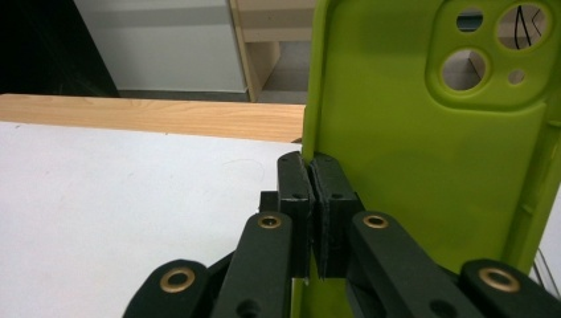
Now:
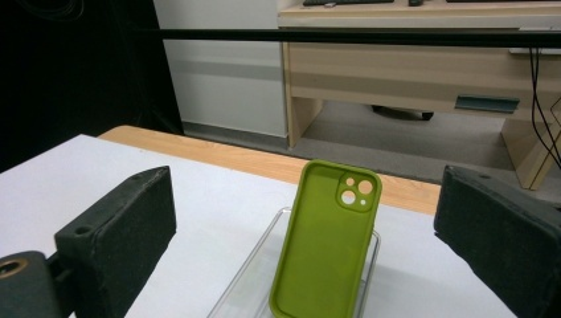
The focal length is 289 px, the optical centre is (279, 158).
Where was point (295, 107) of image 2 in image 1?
[251, 55]
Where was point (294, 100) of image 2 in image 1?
[248, 46]
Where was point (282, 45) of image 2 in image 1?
out of view
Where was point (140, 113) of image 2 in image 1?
[61, 84]
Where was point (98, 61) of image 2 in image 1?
out of view
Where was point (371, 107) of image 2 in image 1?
hidden
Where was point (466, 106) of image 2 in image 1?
hidden
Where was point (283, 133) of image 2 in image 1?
[242, 87]
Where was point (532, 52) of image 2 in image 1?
out of view
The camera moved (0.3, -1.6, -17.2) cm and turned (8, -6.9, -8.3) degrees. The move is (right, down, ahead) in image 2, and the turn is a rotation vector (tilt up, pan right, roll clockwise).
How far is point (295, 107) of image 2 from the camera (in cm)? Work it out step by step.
Same point in image 1: (251, 55)
Lens distortion: small
Corrected for the turn = (251, 55) rotated by (-8, 6.9, 8.3) degrees = (298, 98)
Shift in y = 98 - 107 = -9 px, too small to triangulate
Depth by eye: about 162.3 cm
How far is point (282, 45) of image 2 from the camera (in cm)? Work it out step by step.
Same point in image 1: out of view, so can't triangulate
Depth by eye: about 139.5 cm
